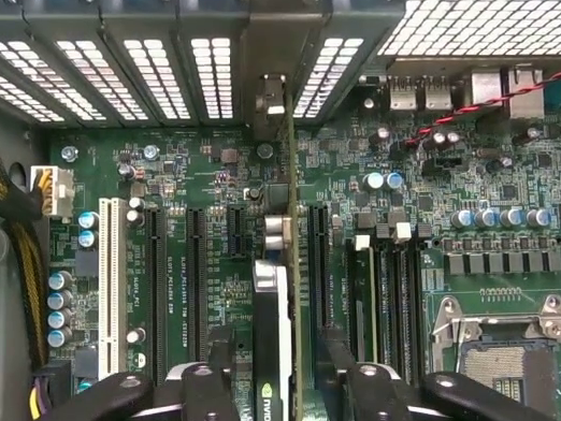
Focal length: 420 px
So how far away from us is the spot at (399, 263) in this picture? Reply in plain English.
Measured from the camera, the spot at (399, 263) is 21.8 centimeters away.
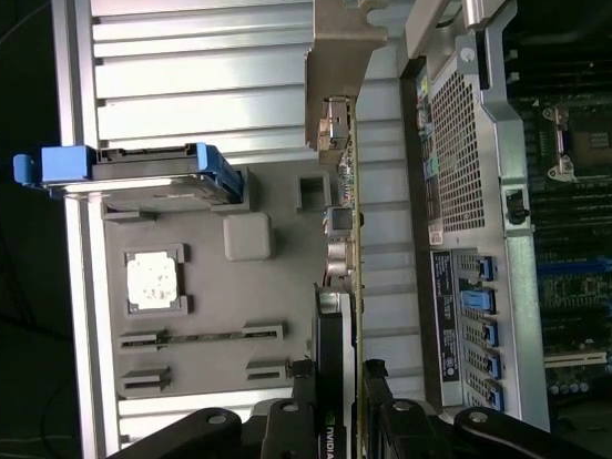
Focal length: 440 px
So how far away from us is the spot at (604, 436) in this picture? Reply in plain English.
Measured from the camera, the spot at (604, 436) is 31.8 centimeters away.
